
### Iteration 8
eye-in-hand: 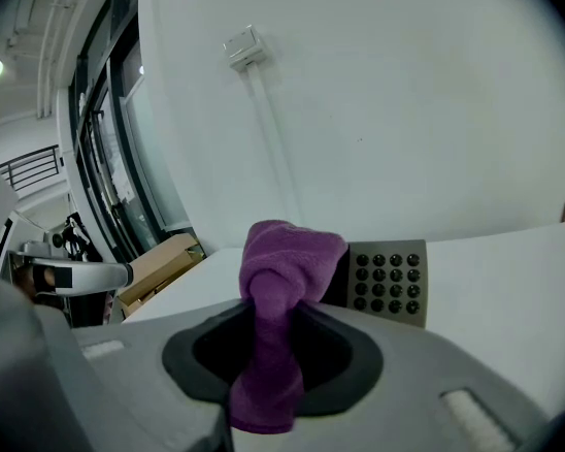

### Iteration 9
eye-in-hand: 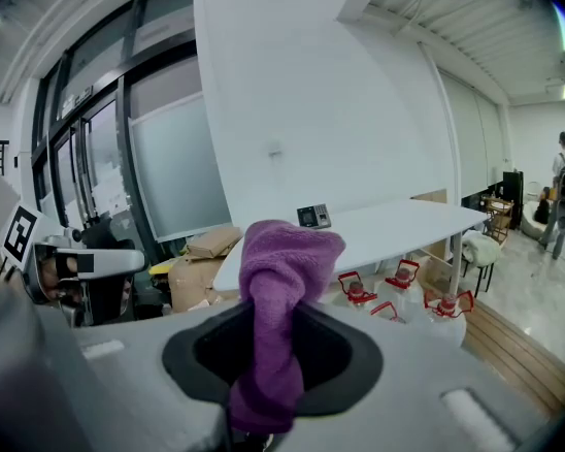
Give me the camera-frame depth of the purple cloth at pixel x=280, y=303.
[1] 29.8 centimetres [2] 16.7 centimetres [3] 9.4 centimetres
[3]

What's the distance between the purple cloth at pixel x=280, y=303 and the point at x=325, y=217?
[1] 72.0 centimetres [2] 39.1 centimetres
[1]

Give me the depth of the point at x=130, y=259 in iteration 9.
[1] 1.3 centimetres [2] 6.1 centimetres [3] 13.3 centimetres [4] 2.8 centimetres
[3]

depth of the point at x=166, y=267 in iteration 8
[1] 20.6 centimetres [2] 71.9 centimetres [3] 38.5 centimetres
[3]

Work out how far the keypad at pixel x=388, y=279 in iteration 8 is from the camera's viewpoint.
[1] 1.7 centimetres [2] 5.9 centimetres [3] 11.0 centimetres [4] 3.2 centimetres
[3]

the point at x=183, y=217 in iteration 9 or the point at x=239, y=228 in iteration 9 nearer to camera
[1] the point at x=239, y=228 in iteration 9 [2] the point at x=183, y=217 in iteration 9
[1]

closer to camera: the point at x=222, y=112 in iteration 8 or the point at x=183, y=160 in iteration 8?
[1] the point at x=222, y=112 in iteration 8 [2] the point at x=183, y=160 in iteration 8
[1]

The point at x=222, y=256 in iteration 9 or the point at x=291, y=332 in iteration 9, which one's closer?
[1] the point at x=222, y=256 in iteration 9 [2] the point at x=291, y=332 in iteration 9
[2]

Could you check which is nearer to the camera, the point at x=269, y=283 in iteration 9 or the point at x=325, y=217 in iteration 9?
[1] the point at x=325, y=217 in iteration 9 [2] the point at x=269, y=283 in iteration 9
[2]

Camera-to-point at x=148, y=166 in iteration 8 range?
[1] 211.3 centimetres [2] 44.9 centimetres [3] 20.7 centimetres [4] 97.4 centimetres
[4]

